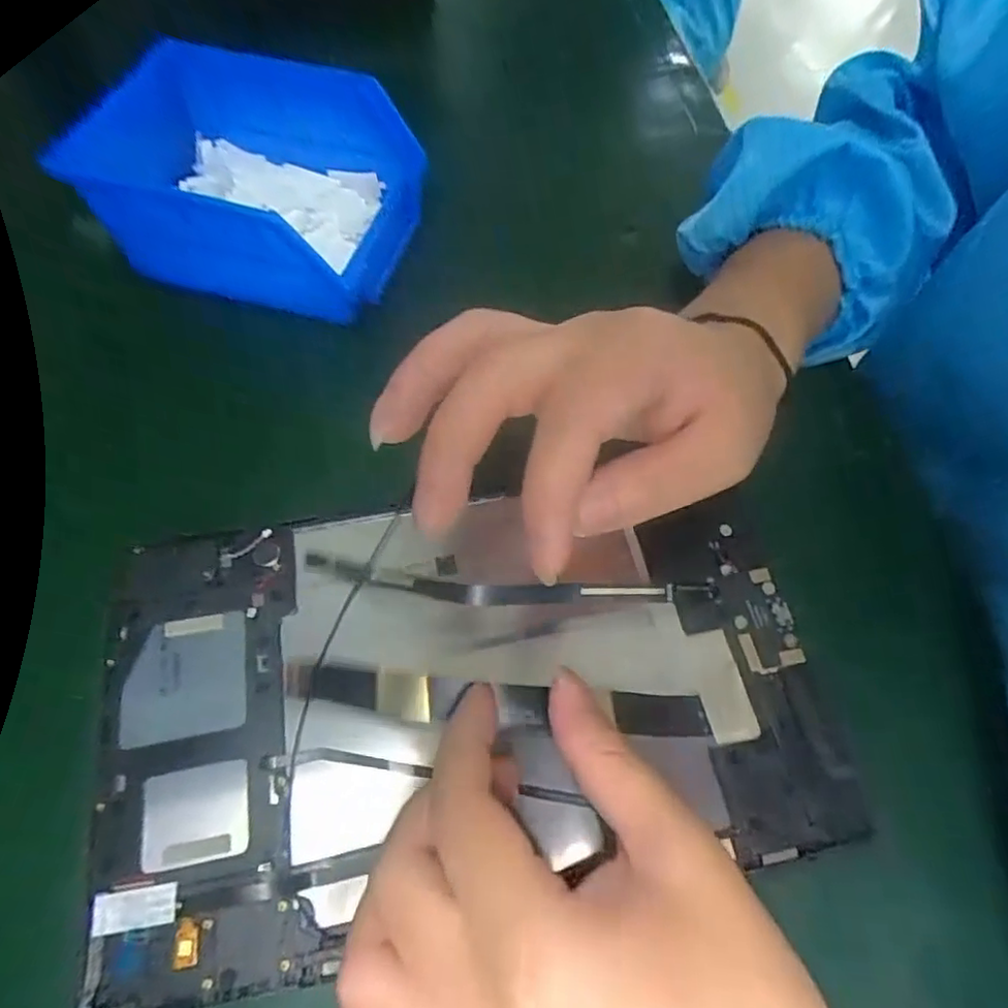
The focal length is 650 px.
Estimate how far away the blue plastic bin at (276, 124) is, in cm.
32.3
